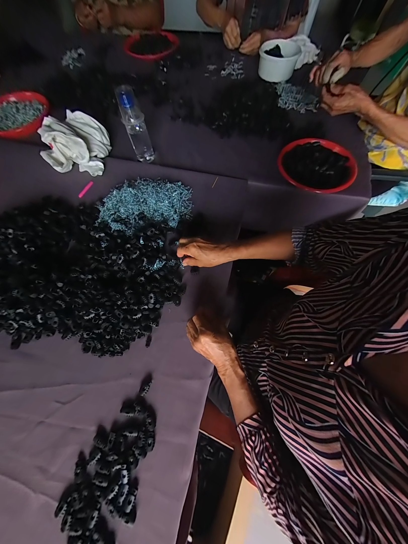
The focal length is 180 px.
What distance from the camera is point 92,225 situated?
494mm

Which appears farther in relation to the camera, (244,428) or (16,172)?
(16,172)

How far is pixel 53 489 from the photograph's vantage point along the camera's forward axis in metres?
0.31

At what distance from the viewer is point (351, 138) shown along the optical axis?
655mm

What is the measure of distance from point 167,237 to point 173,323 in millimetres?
225

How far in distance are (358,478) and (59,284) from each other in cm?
54.0

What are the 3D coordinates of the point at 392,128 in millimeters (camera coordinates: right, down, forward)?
(550, -418, 529)

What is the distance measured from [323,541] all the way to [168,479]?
0.25 m

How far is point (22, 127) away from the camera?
2.249ft

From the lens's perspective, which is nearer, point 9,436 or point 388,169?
point 9,436

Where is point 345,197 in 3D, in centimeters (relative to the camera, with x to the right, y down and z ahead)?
(43.7, -23.1, 56.0)

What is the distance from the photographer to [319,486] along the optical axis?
0.620 feet

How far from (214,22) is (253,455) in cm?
158.8

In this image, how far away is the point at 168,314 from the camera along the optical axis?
0.42m

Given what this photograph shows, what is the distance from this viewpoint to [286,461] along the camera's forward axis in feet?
0.86

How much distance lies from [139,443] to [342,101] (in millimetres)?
991

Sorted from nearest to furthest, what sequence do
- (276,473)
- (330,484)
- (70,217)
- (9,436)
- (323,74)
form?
(330,484) < (276,473) < (9,436) < (70,217) < (323,74)

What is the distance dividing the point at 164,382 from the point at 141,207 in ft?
1.46

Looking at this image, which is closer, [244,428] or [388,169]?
[244,428]

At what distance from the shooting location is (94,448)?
33.0 centimetres

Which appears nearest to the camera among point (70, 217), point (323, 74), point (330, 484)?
point (330, 484)

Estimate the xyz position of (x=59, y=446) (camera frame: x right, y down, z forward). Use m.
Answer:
(-0.265, 0.321, 0.334)

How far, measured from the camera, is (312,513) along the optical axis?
203 mm
